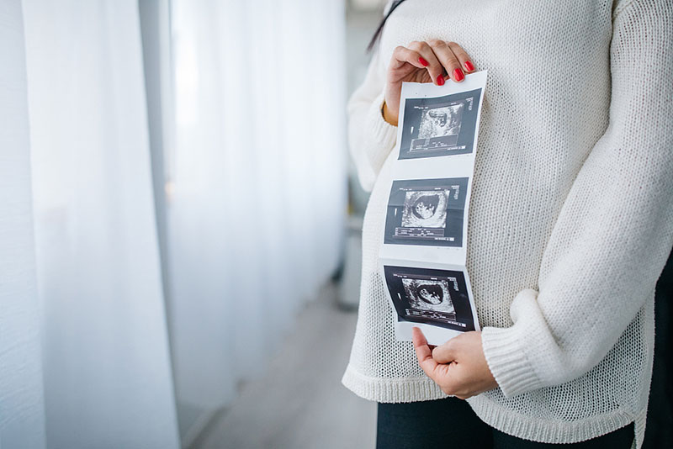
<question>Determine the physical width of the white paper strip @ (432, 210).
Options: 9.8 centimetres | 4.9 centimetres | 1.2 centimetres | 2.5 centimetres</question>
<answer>9.8 centimetres</answer>
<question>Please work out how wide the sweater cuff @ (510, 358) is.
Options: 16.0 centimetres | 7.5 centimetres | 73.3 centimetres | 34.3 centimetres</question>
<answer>7.5 centimetres</answer>
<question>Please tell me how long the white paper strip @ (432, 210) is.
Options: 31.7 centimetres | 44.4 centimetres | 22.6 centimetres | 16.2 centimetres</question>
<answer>31.7 centimetres</answer>
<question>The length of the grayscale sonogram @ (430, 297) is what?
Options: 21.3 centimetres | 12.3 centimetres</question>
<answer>12.3 centimetres</answer>
